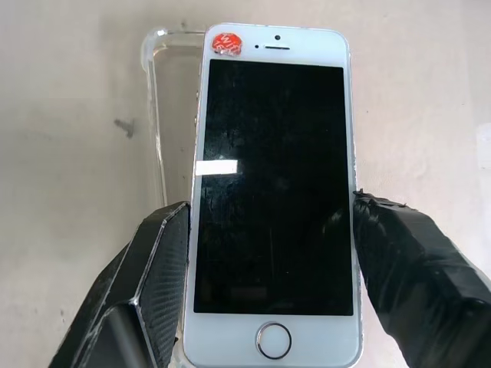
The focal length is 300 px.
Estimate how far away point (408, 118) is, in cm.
14.6
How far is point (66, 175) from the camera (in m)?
0.111
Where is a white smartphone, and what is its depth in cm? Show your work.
Location: (273, 192)
Endpoints: (192, 195), (354, 195)
Size in pixels = 354 - 192 = 162 px
Actual size ~ 5.4 cm
Depth = focal length * actual size / size in pixels = 300 * 5.4 / 162 = 10.0 cm
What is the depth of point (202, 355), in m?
0.089
